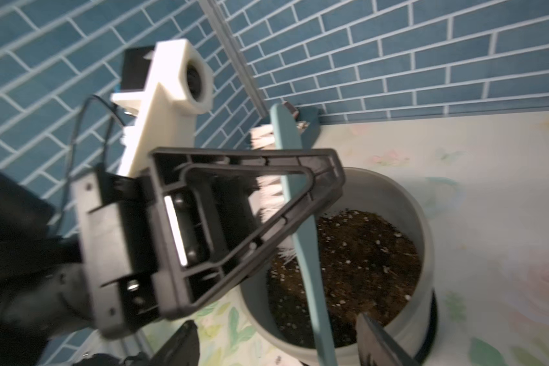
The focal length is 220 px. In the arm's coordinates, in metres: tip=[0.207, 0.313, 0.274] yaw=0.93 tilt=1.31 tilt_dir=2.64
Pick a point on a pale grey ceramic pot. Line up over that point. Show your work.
Pale grey ceramic pot: pixel (409, 323)
Going straight down, the gripper lands: below the image
Gap right in the image ≈ 0.059 m
Gap up in the image ≈ 0.028 m
Image right, in the arm's axes = (cos(yaw), sin(yaw)) = (cos(0.93), sin(0.93)) = (0.598, 0.802)
Image up, in the arm's axes = (-sin(yaw), cos(yaw)) = (-0.802, 0.598)
Move = gap right * image right + gap up * image up = 0.059 * (0.598, 0.802) + 0.028 * (-0.802, 0.598) = (0.013, 0.064) m
Goal = tip + move = (0.207, 0.313) + (0.013, 0.064) = (0.220, 0.377) m
Length of the move = sqrt(0.013^2 + 0.064^2) = 0.065 m
Lined up already (within 0.02 m)? 0.065 >= 0.02, so no
